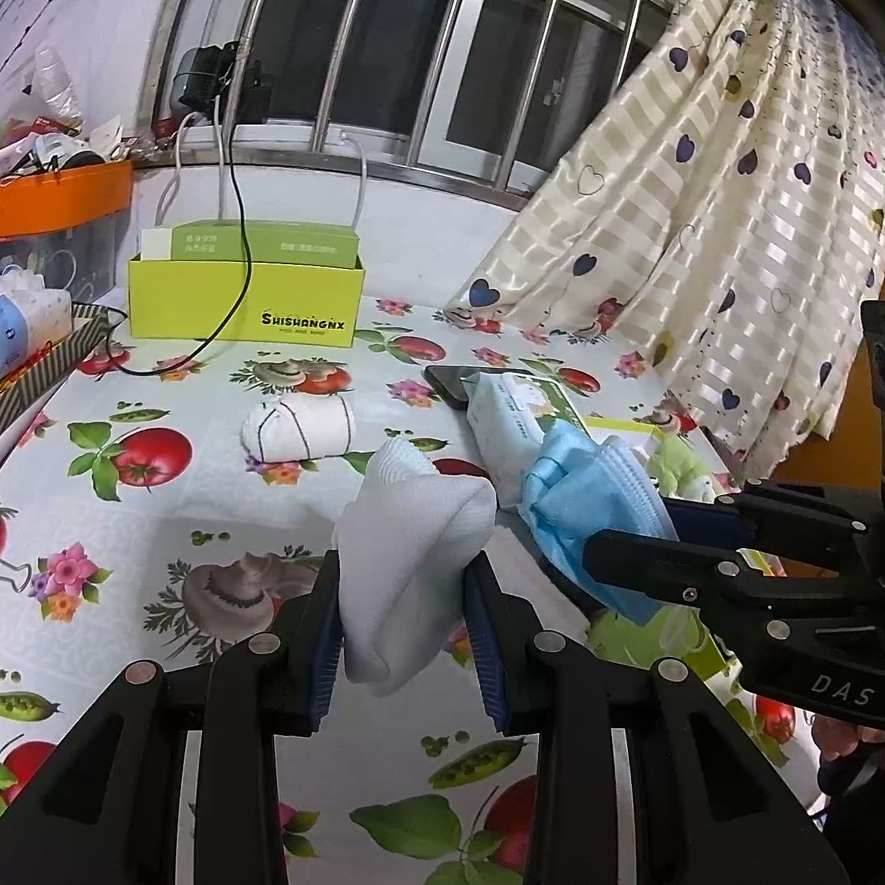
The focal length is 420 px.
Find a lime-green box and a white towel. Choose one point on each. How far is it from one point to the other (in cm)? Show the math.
Lime-green box: at (178, 299), depth: about 39.7 cm
White towel: at (295, 425), depth: about 28.5 cm
Difference across the image: about 23.2 cm
Depth difference = 39.7 - 28.5 = 11.2 cm
Total distance = sqrt(difference across the image^2 + depth difference^2) = sqrt(23.2^2 + 11.2^2) = 25.8 cm
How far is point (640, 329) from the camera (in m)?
0.669
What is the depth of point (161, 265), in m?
0.367
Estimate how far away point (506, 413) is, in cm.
32.1
